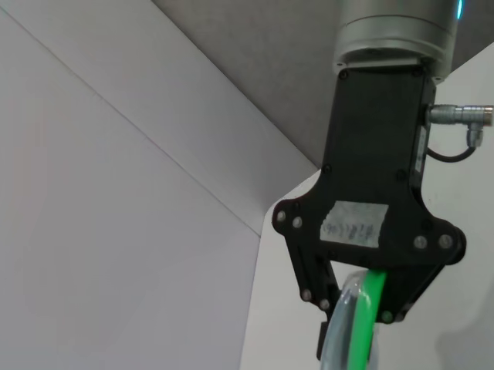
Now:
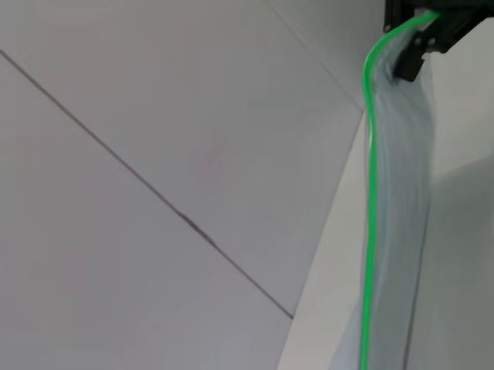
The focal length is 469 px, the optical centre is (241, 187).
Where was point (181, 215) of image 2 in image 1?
out of view
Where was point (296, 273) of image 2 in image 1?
out of view
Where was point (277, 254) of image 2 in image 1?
out of view
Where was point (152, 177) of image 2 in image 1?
out of view
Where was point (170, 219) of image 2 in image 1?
out of view
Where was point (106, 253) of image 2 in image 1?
out of view
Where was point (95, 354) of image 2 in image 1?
out of view
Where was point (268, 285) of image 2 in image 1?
out of view
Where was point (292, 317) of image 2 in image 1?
out of view
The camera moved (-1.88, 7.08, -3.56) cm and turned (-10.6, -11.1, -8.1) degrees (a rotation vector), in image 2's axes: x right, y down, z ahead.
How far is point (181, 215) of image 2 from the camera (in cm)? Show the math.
Same point in image 1: out of view, so can't triangulate
Depth by eye ≈ 49.1 cm
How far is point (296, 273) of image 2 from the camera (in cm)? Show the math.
Same point in image 1: out of view, so can't triangulate
Depth by eye ≈ 57.5 cm
